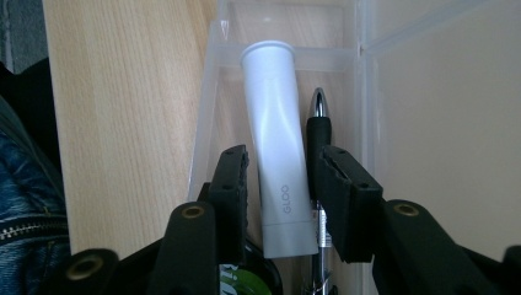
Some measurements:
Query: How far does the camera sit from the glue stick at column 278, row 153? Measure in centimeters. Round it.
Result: It's about 10 cm away.
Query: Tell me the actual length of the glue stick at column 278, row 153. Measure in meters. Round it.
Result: It measures roughly 0.09 m.
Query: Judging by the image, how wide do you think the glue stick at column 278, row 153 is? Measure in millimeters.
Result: Somewhere near 17 mm.
